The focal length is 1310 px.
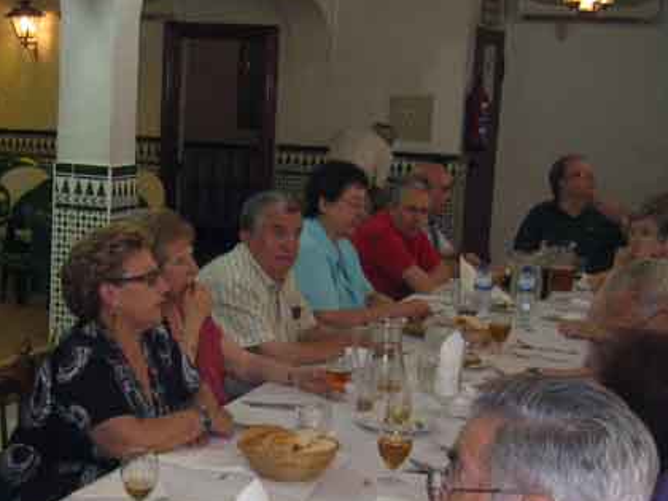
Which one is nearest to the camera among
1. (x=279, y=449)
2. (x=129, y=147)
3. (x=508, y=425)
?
(x=508, y=425)

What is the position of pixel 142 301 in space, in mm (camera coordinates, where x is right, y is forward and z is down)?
(-505, 3420, 133)

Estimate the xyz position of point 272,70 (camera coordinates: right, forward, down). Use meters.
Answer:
(-0.53, 11.20, -1.51)

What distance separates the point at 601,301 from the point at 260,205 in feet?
4.72

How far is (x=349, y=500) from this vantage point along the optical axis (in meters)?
2.98

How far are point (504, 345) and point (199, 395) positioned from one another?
6.00ft

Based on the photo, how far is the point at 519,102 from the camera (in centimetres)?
1224

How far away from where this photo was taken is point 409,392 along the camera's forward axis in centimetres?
347

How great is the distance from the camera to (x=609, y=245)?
8.05 meters

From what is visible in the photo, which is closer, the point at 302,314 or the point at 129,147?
the point at 302,314

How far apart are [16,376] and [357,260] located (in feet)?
9.47

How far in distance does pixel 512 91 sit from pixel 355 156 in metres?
4.07

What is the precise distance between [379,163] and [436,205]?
80 cm

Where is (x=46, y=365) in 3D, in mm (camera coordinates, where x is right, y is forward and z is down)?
(-758, 3390, 301)

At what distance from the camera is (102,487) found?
2.92m

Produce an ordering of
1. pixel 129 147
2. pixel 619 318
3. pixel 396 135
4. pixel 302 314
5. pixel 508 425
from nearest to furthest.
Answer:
pixel 508 425 → pixel 619 318 → pixel 302 314 → pixel 129 147 → pixel 396 135

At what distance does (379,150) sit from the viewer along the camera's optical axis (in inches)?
342

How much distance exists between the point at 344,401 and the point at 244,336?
924mm

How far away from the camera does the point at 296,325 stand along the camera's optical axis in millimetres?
5320

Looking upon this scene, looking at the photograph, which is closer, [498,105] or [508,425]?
[508,425]

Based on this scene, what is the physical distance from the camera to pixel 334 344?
5.08m

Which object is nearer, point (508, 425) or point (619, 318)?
point (508, 425)

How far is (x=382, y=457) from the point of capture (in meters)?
3.20
